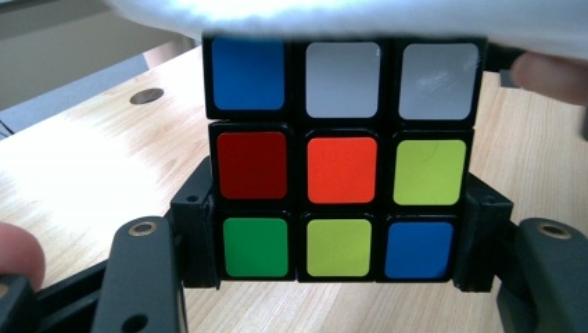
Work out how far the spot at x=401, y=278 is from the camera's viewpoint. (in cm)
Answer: 8.1 cm
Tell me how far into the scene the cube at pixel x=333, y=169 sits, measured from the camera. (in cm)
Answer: 7.3 cm
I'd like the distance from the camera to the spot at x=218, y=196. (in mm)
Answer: 76 mm
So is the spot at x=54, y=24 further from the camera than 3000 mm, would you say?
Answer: no
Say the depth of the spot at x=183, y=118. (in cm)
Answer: 38.2 cm
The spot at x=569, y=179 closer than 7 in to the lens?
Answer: no
